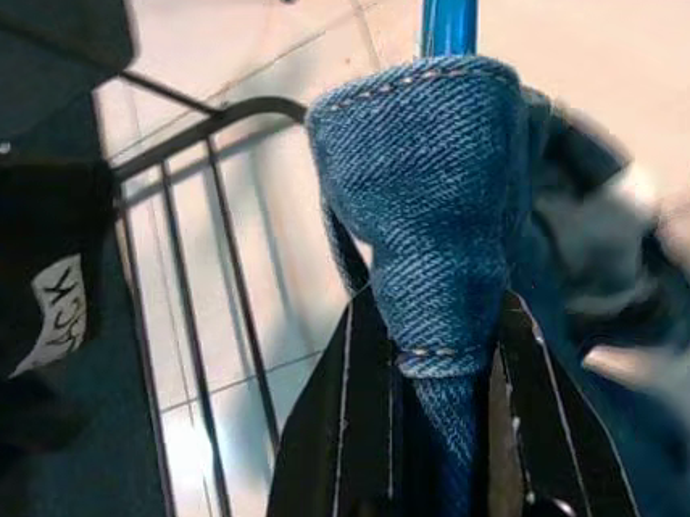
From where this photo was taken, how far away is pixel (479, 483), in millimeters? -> Approx. 79 mm
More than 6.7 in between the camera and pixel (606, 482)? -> Nope
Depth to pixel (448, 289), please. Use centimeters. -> Approx. 7.7 cm
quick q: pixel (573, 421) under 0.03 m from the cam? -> Nope
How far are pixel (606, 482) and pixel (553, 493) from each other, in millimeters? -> Approx. 6 mm
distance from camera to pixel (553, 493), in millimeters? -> Approx. 67 mm
